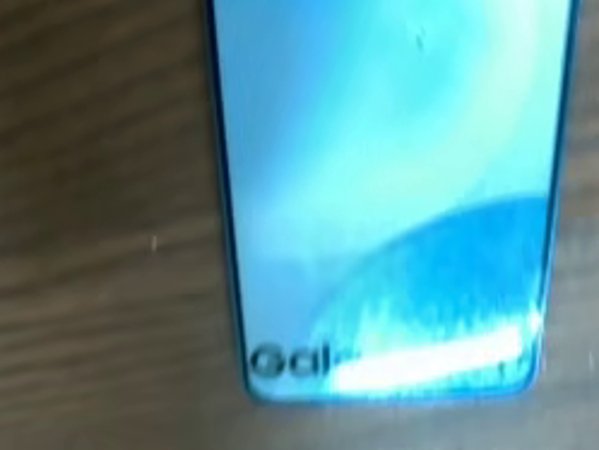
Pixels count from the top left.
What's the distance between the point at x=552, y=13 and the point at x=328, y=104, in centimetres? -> Just about 5.0 cm.
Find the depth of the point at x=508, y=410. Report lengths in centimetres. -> It's roughly 21.0 cm from the lens.
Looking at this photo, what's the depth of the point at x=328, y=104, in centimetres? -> Its depth is about 16.7 cm.
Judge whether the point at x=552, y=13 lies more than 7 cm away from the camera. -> Yes.
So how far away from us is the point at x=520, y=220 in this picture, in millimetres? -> I'd say 176 mm.
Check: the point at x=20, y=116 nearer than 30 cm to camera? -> Yes.
